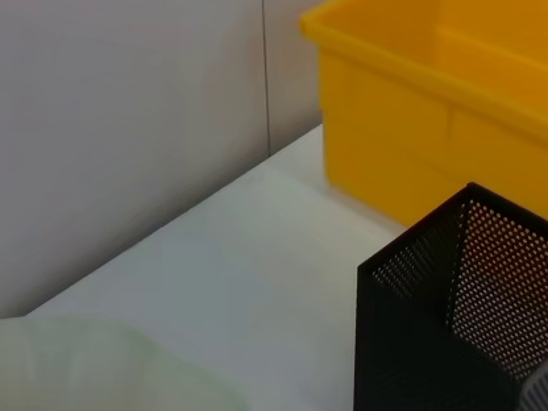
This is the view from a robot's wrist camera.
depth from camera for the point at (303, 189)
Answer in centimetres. About 50.3 cm.
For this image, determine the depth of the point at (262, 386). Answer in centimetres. About 39.5 cm.
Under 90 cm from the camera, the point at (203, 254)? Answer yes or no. Yes.
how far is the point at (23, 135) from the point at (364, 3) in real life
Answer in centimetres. About 20.0 cm.
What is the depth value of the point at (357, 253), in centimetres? About 45.9 cm.
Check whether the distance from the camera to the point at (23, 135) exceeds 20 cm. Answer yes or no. Yes.
